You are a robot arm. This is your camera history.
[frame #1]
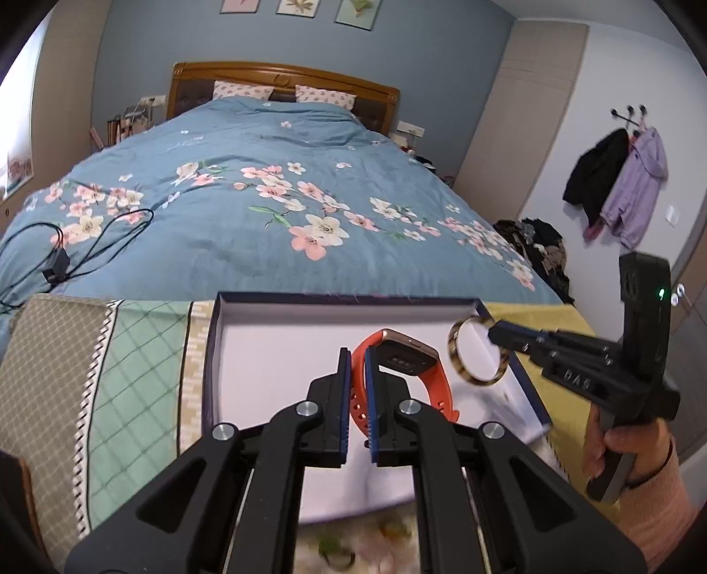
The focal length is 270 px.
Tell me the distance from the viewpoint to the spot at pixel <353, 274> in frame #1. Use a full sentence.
The spot at pixel <353, 274> in frame #1 lies at roughly 0.473 m from the camera.

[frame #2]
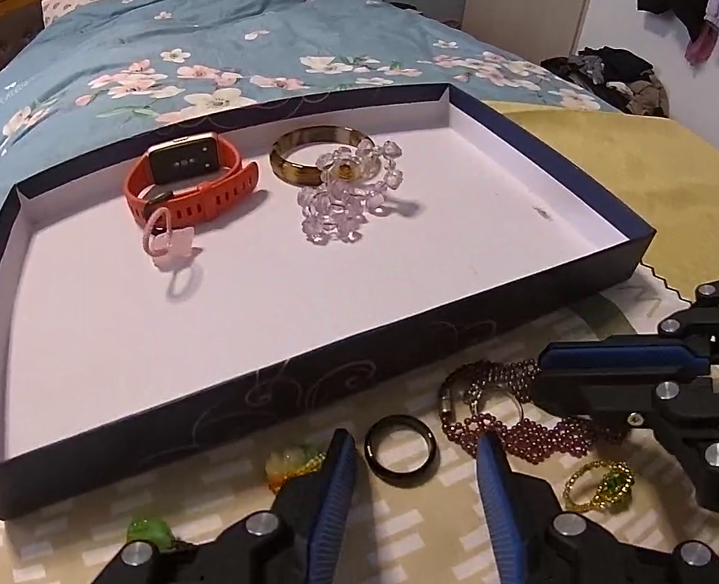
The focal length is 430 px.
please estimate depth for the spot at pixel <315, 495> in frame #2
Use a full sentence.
The range from the camera to the spot at pixel <315, 495> in frame #2 is 0.089 m.

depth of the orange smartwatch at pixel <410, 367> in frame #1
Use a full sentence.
The orange smartwatch at pixel <410, 367> in frame #1 is at a depth of 0.150 m.

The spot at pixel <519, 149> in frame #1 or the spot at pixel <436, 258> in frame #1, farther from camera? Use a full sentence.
As for the spot at pixel <519, 149> in frame #1 and the spot at pixel <436, 258> in frame #1, the farther away is the spot at pixel <519, 149> in frame #1.

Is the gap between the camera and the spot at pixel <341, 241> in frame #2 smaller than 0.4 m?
yes

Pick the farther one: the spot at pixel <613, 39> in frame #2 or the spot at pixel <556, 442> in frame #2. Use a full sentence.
When the spot at pixel <613, 39> in frame #2 and the spot at pixel <556, 442> in frame #2 are compared by camera distance, the farther is the spot at pixel <613, 39> in frame #2.

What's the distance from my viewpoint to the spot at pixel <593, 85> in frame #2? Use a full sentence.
Judging by eye, the spot at pixel <593, 85> in frame #2 is 1.300 m from the camera.

